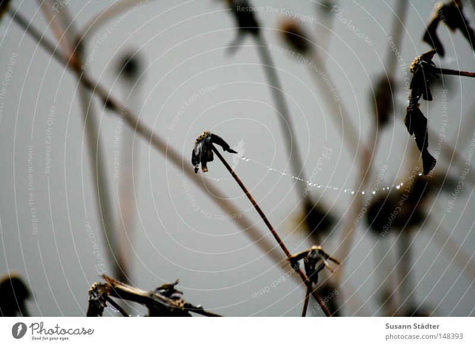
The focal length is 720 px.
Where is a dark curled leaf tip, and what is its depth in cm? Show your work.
Pixel: (313, 261)
Edges: (288, 260), (340, 263)
Size in the image = √((340 − 288)² + (263 − 260)²) = 52 px
True size ≈ 2.4 cm
Distance = focal length × true size ÷ size in the image = 720 × 2.4 ÷ 52 = 33.2 cm
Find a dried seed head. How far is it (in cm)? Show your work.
Pixel: (206, 150)
Edges: (192, 164), (219, 137)
Size in the image = √((219 − 192)² + (164 − 137)²) = 38 px
True size ≈ 1.8 cm
Distance = focal length × true size ÷ size in the image = 720 × 1.8 ÷ 38 = 34.1 cm
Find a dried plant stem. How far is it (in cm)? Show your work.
Pixel: (151, 137)
Edges: (8, 11), (279, 256)
Size in the image = √((279 − 8)² + (256 − 11)²) = 365 px
True size ≈ 20.3 cm
Distance = focal length × true size ÷ size in the image = 720 × 20.3 ÷ 365 = 40.0 cm
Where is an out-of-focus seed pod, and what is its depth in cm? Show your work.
Pixel: (295, 36)
Edges: (284, 21), (307, 52)
Size in the image = √((307 − 284)² + (52 − 21)²) = 39 px
True size ≈ 2.2 cm
Distance = focal length × true size ÷ size in the image = 720 × 2.2 ÷ 39 = 40.6 cm
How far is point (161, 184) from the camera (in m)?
0.399
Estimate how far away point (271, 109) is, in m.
0.405
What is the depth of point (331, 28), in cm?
40.2
